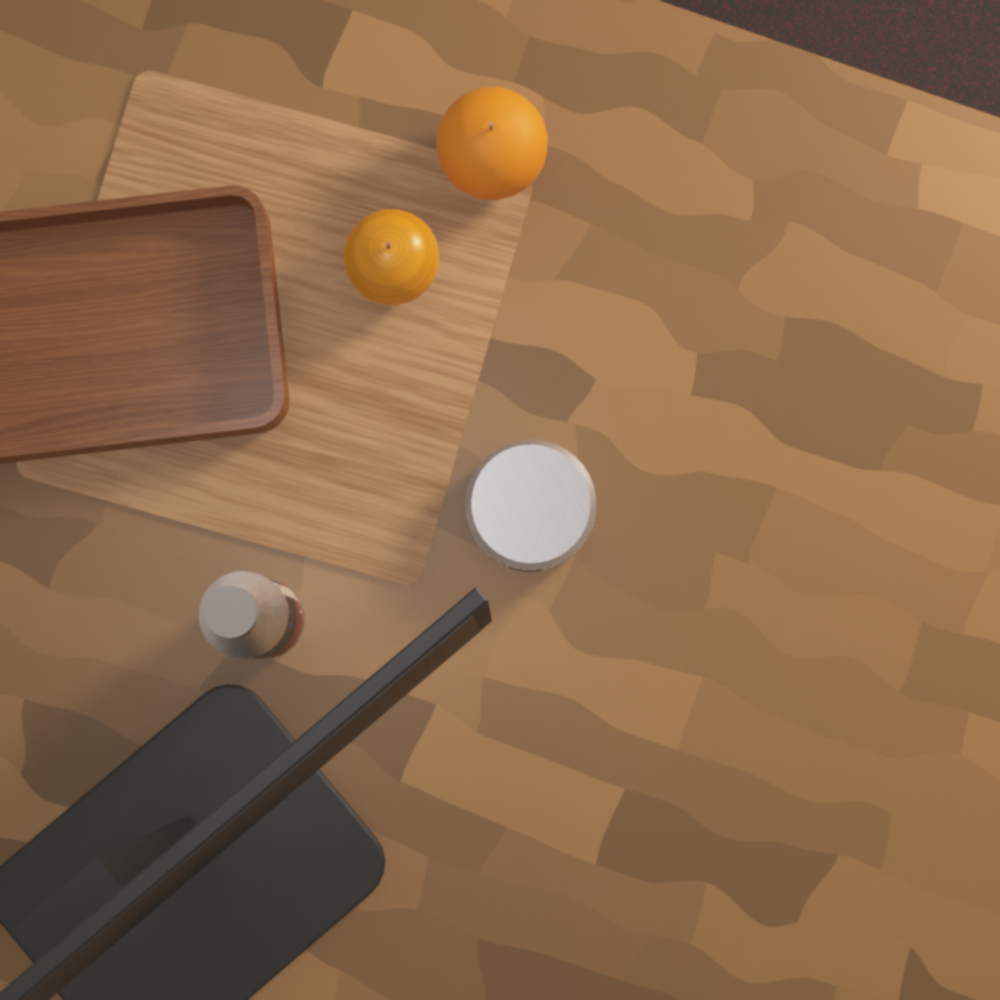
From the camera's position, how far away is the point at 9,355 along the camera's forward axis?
3.976ft

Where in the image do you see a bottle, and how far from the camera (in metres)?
(251, 616), 1.046 metres

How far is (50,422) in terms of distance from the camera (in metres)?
1.208

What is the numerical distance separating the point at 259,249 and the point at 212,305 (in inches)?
2.12

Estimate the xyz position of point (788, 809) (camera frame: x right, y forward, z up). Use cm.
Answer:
(18.9, 118.9, -20.3)

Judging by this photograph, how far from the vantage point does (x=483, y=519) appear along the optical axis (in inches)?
46.13

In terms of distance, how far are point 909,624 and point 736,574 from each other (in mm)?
119

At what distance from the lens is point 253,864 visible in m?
1.176

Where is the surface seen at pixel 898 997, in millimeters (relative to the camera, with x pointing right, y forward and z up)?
(259, 1177, -323)

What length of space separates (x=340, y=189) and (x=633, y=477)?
277mm

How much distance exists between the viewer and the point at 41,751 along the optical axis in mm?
1193

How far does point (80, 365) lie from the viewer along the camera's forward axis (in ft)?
3.974

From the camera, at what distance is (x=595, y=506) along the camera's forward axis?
3.858 ft

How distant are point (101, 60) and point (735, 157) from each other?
43.7 centimetres

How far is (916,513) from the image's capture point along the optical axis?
1.207m
